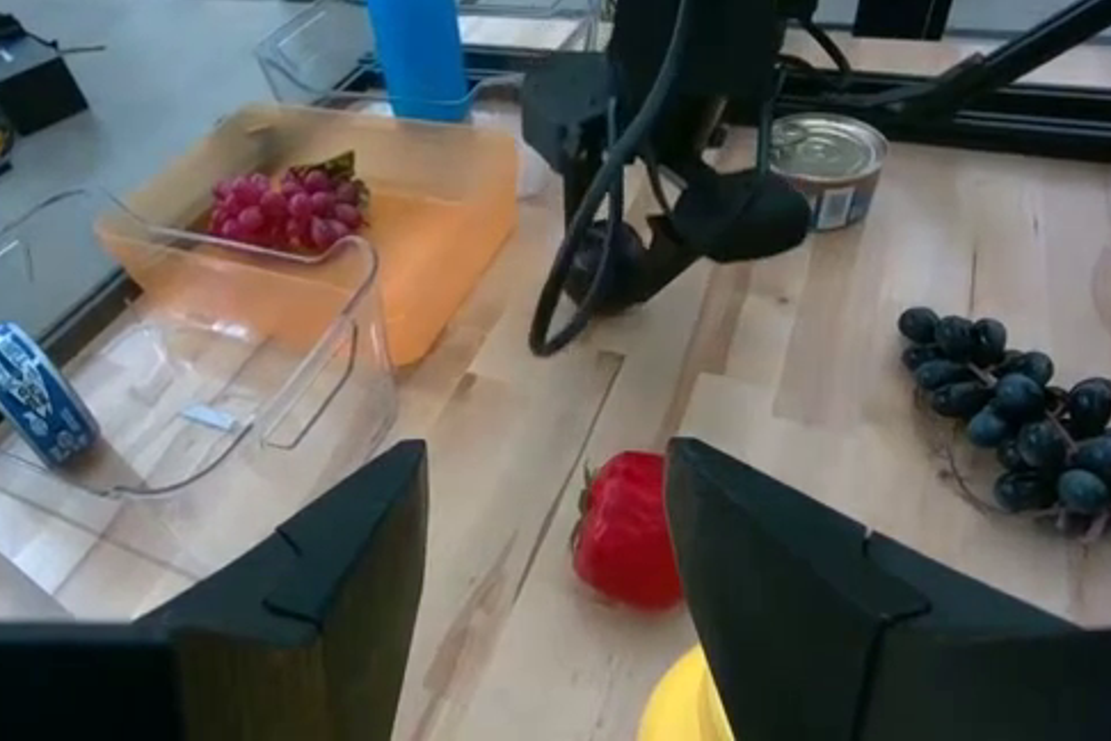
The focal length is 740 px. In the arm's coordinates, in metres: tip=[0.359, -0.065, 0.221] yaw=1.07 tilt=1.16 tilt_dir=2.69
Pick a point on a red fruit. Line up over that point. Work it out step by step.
Red fruit: at (622, 536)
Spot straight below the gripper: below the image
Error right in the image ≈ 0.026 m
Error up in the image ≈ 0.098 m
Image right, in the arm's axes = (cos(yaw), sin(yaw)) = (cos(1.07), sin(1.07)) = (0.480, 0.877)
Image up, in the arm's axes = (-sin(yaw), cos(yaw)) = (-0.877, 0.480)
Move = error right · image right + error up · image up = 0.026 · (0.480, 0.877) + 0.098 · (-0.877, 0.480) = (-0.073, 0.070) m
New position = tip + move = (0.359, -0.065) + (-0.073, 0.070) = (0.286, 0.005) m
Length of the move = √((-0.073)² + 0.070²) = 0.101 m
Lined up already (within 0.02 m)? 0.101 ≥ 0.02, so no
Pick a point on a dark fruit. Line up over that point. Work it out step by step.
Dark fruit: at (917, 321)
Spot straight below the gripper: below the image
Error right in the image ≈ 0.207 m
Error up in the image ≈ 0.233 m
Image right, in the arm's axes = (cos(yaw), sin(yaw)) = (cos(1.07), sin(1.07)) = (0.480, 0.877)
Image up, in the arm's axes = (-sin(yaw), cos(yaw)) = (-0.877, 0.480)
Move = error right · image right + error up · image up = 0.207 · (0.480, 0.877) + 0.233 · (-0.877, 0.480) = (-0.105, 0.293) m
New position = tip + move = (0.359, -0.065) + (-0.105, 0.293) = (0.254, 0.228) m
Length of the move = √((-0.105)² + 0.293²) = 0.311 m
Lined up already (within 0.02 m)? 0.311 ≥ 0.02, so no
